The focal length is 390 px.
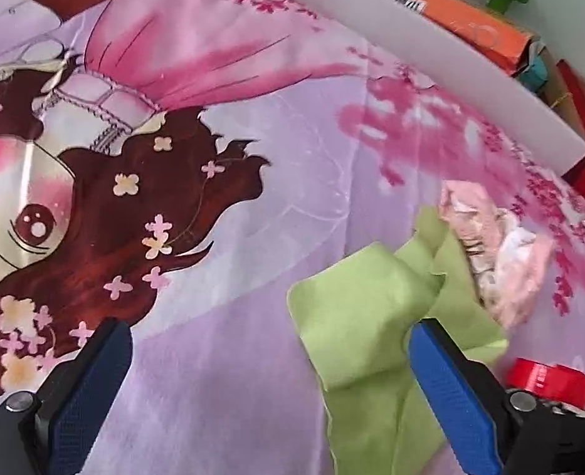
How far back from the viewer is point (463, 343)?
0.550ft

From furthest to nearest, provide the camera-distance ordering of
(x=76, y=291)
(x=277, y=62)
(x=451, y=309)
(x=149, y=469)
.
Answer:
(x=277, y=62), (x=451, y=309), (x=76, y=291), (x=149, y=469)

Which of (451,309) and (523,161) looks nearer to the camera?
(451,309)

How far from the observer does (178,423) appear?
0.416ft

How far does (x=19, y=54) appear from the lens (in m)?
0.169

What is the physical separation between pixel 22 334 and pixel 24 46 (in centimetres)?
17.6

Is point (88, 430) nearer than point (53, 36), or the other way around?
point (88, 430)

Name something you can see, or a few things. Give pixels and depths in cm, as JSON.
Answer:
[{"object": "smooth printed bedsheet", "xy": [170, 89], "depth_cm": 20.3}, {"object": "bunched pale pink cloth", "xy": [502, 252], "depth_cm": 18.2}, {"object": "glossy red box", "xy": [552, 380], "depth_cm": 15.8}, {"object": "crumpled green cloth", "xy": [370, 327], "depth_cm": 15.5}]

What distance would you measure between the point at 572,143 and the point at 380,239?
0.307 metres

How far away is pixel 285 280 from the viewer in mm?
171

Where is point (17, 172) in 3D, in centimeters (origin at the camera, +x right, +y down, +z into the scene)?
(-12.9, -3.0, 14.6)

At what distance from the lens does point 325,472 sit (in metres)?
0.135

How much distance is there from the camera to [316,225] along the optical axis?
19.1 cm

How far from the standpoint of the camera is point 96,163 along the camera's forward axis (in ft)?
0.539

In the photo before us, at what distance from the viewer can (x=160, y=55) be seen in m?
0.214

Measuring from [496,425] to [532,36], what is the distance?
41.3 centimetres

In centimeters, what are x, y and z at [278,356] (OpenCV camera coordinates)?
(-0.6, 4.9, 15.3)

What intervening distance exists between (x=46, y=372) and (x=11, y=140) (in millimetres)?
116
